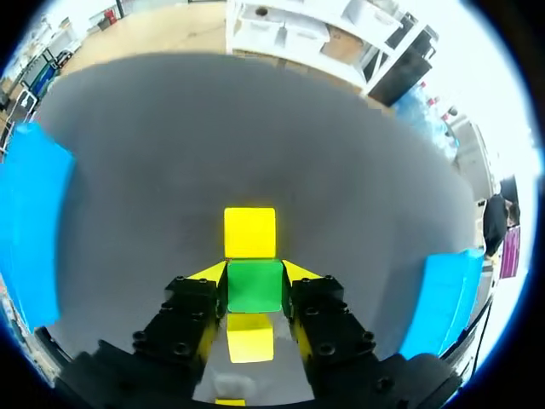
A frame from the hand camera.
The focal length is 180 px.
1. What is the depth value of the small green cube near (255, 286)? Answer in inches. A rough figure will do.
4 in
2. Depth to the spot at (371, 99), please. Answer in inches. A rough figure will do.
47 in
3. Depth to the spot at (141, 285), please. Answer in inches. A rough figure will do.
4 in
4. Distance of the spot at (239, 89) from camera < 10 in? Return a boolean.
true
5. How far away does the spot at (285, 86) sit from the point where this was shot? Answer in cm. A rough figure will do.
16 cm
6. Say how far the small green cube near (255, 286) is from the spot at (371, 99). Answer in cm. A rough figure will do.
173 cm
